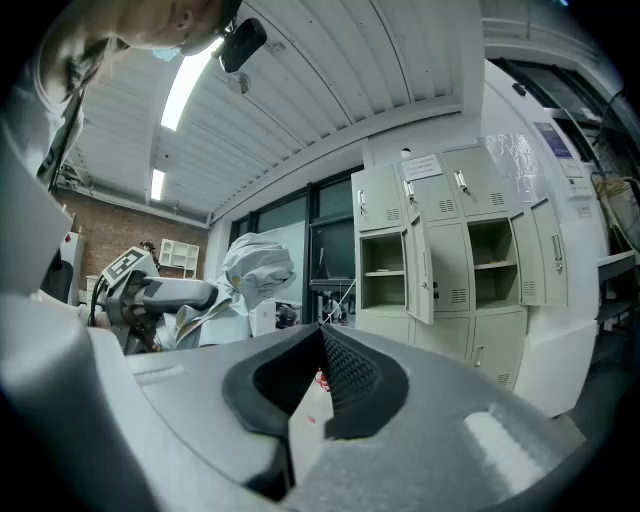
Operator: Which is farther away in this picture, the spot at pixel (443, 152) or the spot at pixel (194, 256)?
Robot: The spot at pixel (194, 256).
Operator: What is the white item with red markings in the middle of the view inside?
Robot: It is between the black textured jaws of the gripper.
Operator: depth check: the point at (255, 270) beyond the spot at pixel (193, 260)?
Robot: No.
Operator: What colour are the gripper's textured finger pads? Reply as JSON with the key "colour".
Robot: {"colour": "black"}
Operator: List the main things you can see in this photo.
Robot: Gripper, lockers, ceiling lights, windows, brick wall, draped cloth, part of a person
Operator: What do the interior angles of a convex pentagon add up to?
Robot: The interior angles of a convex pentagon add up to 540 degrees.
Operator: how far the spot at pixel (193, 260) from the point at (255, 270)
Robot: 4.91 m.
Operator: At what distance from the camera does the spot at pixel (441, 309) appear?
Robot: 0.56 m.
